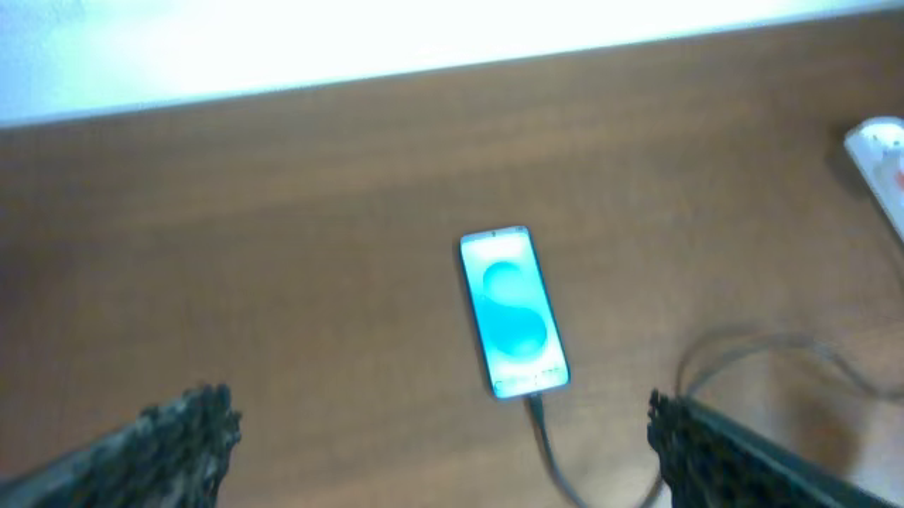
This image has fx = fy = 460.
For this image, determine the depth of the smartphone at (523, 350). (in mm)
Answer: Looks like 434 mm.
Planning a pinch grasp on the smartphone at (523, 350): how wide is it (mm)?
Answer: I'd estimate 75 mm.
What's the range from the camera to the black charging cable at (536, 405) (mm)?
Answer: 422 mm, roughly.
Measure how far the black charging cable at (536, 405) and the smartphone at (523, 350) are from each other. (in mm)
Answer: ~51 mm
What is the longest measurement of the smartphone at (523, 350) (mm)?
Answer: 166 mm end to end.
